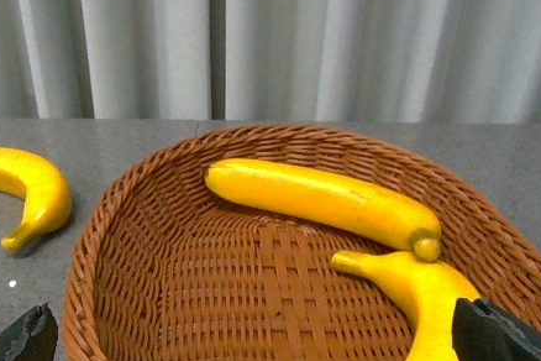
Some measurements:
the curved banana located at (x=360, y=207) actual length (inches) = 7
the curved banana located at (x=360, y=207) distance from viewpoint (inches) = 14
